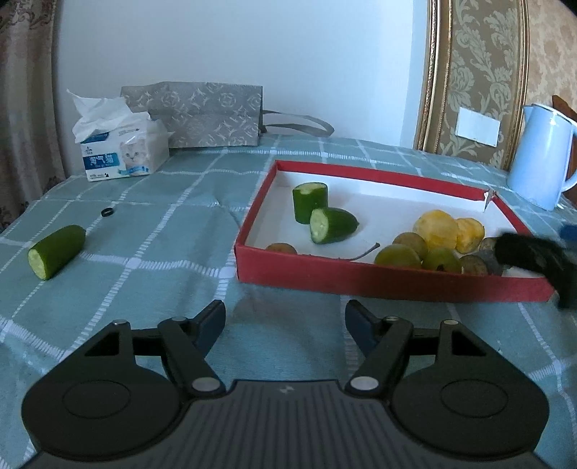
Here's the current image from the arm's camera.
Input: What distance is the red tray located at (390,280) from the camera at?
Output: 17.3 cm
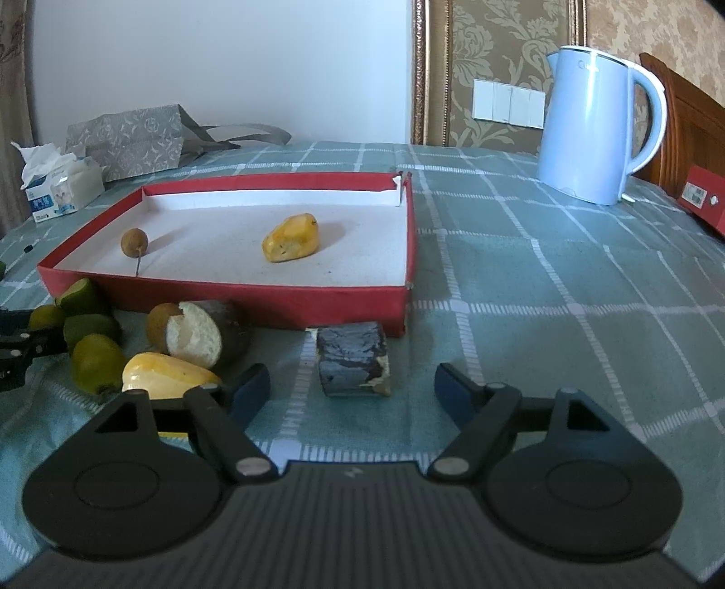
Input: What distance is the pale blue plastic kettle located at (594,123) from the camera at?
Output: 34.2 cm
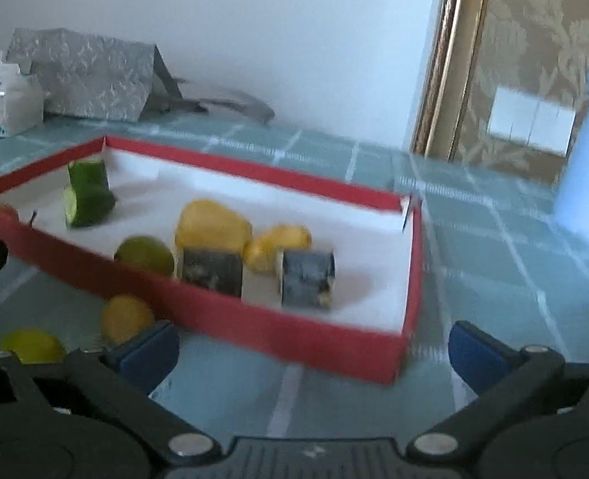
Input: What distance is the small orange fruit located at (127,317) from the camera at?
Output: 18.5 cm
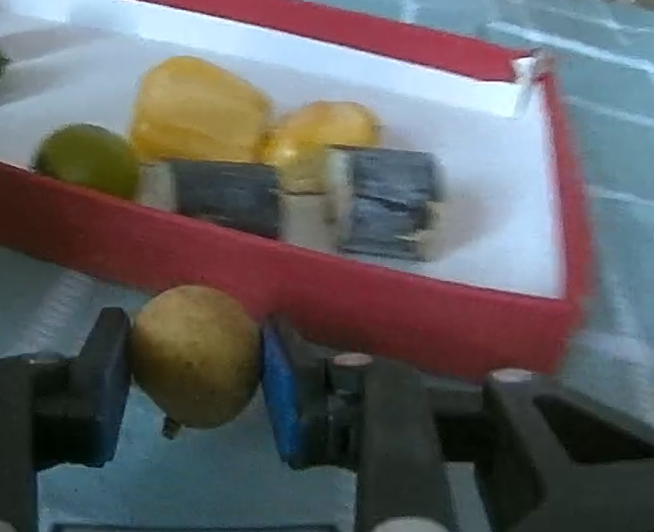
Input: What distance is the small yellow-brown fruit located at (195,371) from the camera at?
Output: 12.2 cm
